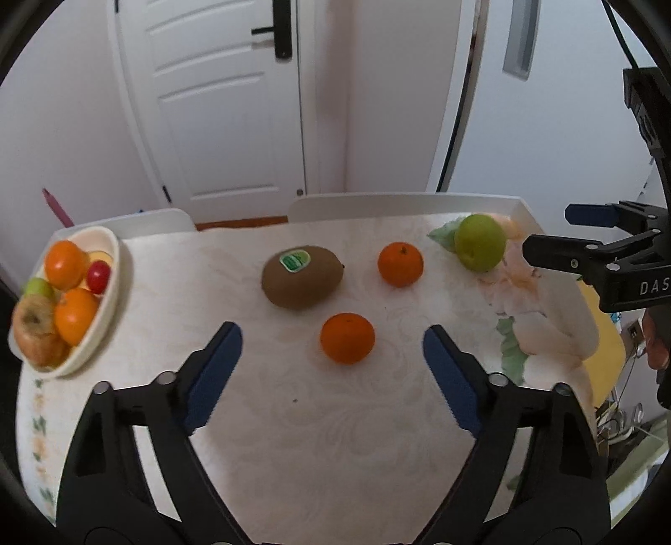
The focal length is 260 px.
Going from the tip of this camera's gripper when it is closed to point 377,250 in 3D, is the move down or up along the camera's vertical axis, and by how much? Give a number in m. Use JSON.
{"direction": "up", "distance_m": 0.041}

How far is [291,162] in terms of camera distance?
1118 millimetres

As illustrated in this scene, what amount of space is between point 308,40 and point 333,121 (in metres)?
0.374

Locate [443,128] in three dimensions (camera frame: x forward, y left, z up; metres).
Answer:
(0.259, -0.130, 0.152)

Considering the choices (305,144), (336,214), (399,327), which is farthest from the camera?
(305,144)

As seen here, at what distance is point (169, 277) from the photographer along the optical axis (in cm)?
21.5

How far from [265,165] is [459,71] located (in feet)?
3.415

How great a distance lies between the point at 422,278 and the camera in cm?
22.0

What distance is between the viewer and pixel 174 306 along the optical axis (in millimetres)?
195

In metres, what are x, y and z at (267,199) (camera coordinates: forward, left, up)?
(1.266, 0.336, 0.291)

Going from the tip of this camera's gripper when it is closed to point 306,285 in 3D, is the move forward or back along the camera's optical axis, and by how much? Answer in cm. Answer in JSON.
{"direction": "forward", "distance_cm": 5.0}

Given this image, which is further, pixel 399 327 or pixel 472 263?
pixel 472 263

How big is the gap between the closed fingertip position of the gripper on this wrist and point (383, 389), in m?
0.072

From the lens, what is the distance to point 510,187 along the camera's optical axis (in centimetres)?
33.1

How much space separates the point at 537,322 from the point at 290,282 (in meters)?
0.227

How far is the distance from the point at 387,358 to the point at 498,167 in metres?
0.310

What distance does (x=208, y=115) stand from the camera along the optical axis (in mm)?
875

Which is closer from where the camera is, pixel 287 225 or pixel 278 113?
pixel 287 225

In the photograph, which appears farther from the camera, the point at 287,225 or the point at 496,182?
the point at 496,182

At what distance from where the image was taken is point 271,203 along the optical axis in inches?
50.95

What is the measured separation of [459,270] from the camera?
22.5cm

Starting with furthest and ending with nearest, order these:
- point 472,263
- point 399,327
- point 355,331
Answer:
point 472,263
point 399,327
point 355,331

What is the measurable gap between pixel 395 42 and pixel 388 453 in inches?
21.53

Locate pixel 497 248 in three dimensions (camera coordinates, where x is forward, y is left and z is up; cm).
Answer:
(19.7, -14.6, 0.7)

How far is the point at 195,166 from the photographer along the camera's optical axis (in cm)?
105.2

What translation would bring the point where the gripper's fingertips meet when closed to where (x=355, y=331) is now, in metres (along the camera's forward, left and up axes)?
(0.029, -0.014, -0.013)

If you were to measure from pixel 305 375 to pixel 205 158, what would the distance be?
3.852ft
